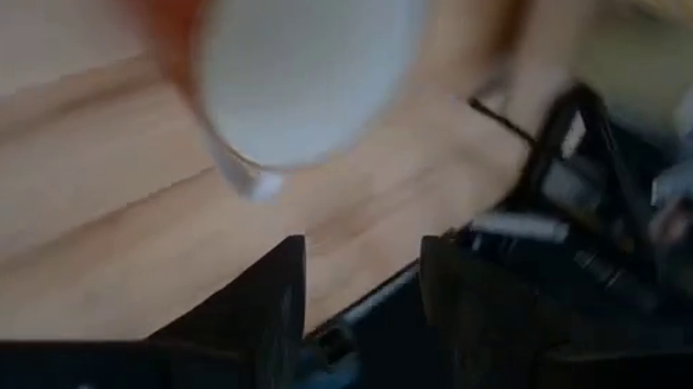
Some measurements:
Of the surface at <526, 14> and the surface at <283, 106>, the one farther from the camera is the surface at <526, 14>.
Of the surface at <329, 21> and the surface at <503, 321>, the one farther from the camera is the surface at <329, 21>.
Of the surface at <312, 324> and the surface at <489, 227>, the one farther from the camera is the surface at <489, 227>.
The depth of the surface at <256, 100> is 14.6 cm.
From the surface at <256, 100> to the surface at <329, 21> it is 3.5 cm.
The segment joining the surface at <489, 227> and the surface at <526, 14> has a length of 38.6 cm.
